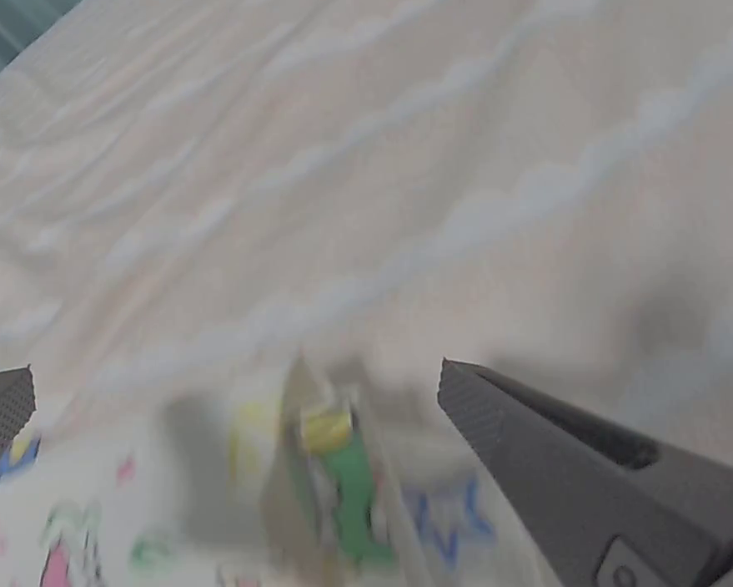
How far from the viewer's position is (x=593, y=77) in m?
0.164

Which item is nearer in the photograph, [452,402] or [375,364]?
[452,402]

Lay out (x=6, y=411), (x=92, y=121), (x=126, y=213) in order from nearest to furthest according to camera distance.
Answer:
1. (x=6, y=411)
2. (x=126, y=213)
3. (x=92, y=121)

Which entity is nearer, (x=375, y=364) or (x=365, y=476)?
(x=365, y=476)

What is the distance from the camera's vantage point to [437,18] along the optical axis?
0.687 feet

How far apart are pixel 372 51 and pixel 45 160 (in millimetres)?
346

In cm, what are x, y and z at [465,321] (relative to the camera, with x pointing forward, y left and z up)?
(14.8, -3.2, -1.0)

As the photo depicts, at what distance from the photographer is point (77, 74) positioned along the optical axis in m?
0.430

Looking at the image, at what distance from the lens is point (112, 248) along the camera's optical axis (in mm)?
225

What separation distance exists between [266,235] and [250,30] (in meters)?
0.202

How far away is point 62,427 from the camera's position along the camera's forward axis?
0.180 m

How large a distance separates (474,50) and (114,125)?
0.955 ft

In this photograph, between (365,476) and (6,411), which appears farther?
(365,476)

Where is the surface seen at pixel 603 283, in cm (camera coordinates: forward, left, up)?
(13.8, -7.5, 0.0)

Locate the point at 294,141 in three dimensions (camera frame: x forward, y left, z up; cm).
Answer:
(20.9, 3.4, 7.6)

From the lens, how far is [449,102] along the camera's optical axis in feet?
0.608

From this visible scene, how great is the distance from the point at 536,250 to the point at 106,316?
0.198 metres

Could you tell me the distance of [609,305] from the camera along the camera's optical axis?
0.441 ft

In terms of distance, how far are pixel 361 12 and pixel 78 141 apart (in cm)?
28.6

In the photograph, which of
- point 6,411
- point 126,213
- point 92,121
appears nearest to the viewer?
point 6,411

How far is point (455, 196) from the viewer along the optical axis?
16.7 centimetres

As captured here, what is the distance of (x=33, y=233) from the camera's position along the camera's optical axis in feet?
0.907

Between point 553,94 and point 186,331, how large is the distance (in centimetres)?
18.5
